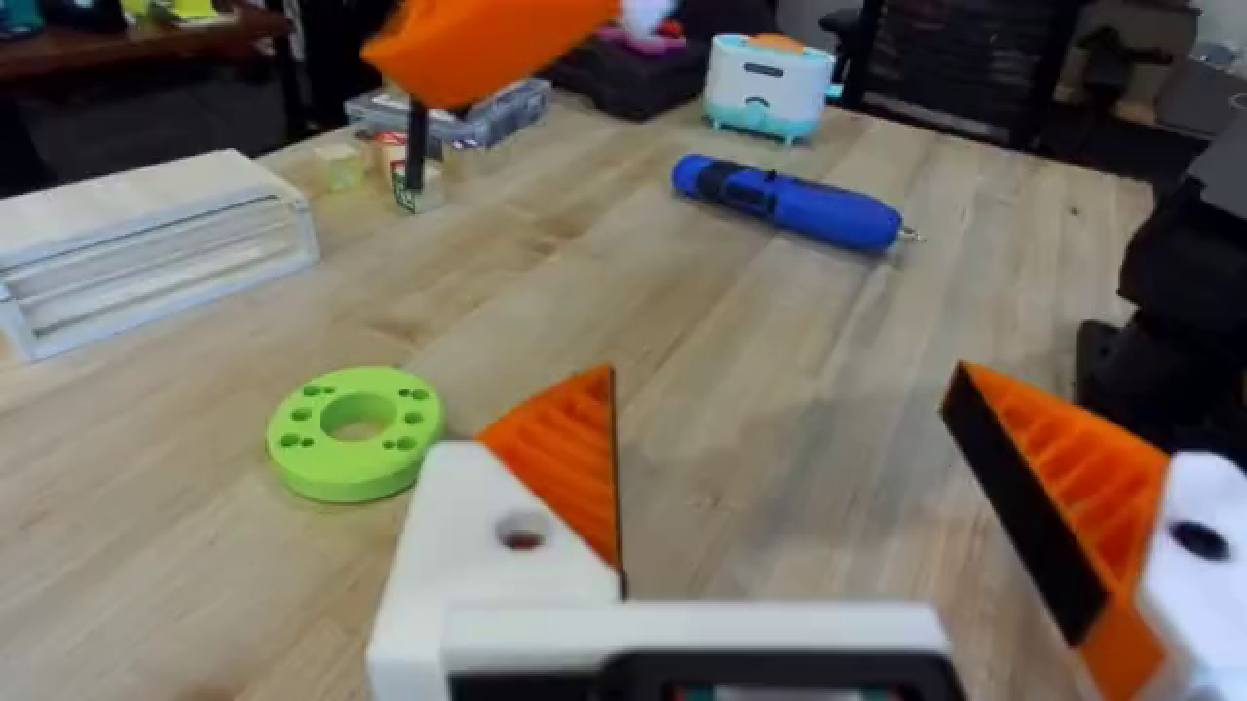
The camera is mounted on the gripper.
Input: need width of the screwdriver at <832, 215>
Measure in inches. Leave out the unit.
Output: 1.7
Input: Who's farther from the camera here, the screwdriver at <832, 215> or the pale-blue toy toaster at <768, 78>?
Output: pale-blue toy toaster
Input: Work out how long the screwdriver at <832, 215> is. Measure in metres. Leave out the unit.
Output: 0.232
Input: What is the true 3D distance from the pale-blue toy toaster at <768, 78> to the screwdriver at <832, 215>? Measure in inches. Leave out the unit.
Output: 9.8
